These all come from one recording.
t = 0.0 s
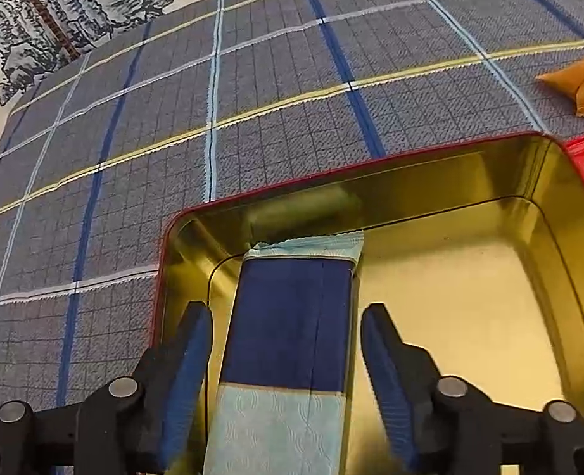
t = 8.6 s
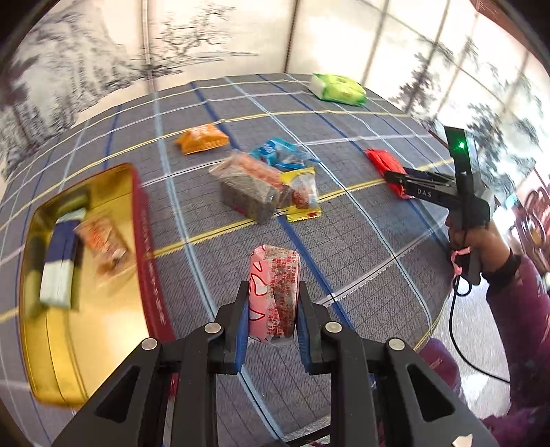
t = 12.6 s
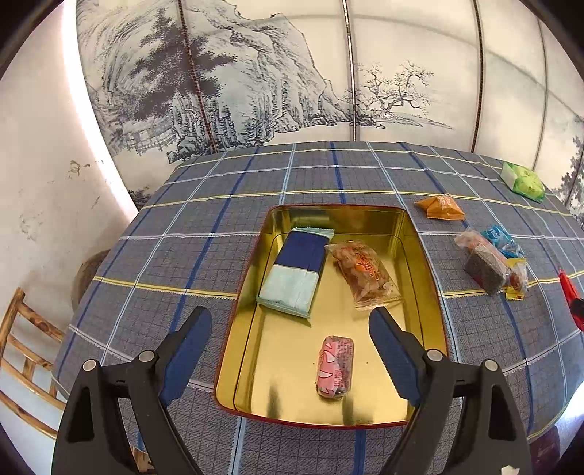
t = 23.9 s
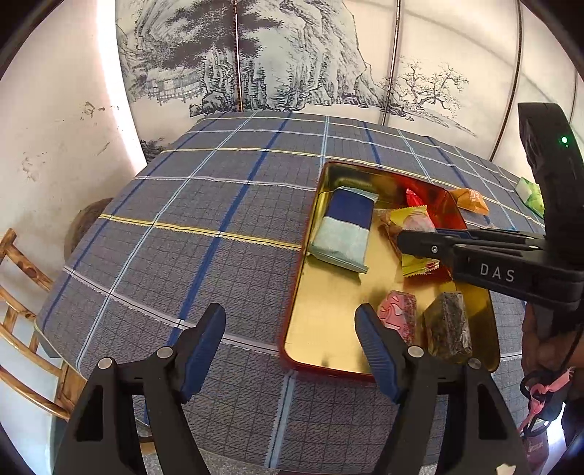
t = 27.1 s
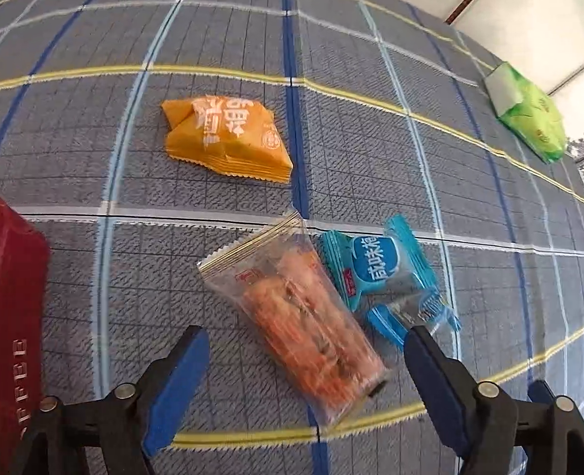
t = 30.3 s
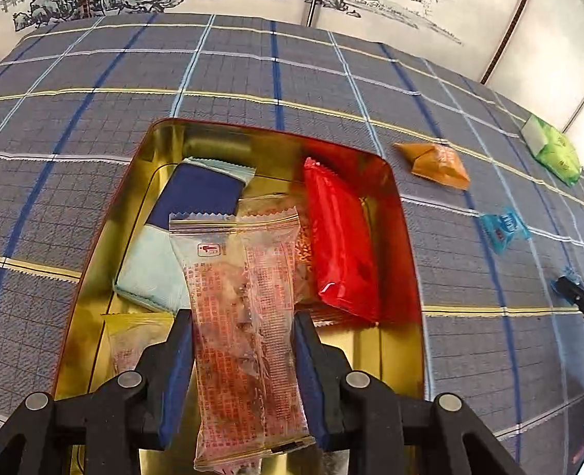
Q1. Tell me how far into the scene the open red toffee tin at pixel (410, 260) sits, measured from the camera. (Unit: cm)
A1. approximately 18.5 cm

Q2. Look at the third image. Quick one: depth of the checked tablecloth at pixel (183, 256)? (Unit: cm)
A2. approximately 31.2 cm

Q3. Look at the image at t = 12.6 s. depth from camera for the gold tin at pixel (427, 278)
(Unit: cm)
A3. approximately 18.6 cm

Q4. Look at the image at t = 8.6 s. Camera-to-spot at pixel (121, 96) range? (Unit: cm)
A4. approximately 43.8 cm

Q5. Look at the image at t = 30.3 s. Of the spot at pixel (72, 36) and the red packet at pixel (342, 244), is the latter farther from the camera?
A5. no

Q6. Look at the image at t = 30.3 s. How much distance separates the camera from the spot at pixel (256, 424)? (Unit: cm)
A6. approximately 10.8 cm

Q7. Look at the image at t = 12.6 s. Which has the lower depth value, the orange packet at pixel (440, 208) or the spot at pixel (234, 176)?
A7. the orange packet at pixel (440, 208)

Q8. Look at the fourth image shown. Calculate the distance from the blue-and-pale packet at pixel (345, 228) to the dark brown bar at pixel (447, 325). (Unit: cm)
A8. approximately 13.9 cm

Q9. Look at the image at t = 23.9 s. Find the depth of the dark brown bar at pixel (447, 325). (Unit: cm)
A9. approximately 13.8 cm

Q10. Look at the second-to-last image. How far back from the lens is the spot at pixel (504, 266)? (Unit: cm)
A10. approximately 20.5 cm

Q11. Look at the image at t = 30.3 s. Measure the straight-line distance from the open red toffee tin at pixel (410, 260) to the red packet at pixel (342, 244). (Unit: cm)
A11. approximately 4.3 cm

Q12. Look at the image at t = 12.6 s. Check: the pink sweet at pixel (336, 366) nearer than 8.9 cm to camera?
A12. no

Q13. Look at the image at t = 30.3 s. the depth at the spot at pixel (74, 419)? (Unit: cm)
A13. approximately 5.6 cm

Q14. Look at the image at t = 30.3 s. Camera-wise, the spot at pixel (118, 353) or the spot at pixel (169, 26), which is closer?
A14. the spot at pixel (118, 353)

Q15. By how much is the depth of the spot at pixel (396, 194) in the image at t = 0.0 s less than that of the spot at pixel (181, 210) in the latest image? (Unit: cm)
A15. 3.1 cm

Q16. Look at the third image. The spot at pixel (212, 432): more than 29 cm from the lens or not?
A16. no

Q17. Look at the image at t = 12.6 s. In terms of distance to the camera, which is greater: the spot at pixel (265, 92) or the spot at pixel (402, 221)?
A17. the spot at pixel (265, 92)

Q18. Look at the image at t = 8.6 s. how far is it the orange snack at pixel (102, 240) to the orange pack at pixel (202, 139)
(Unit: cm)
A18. approximately 18.3 cm

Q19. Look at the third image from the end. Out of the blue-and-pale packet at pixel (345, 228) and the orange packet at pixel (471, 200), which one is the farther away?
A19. the orange packet

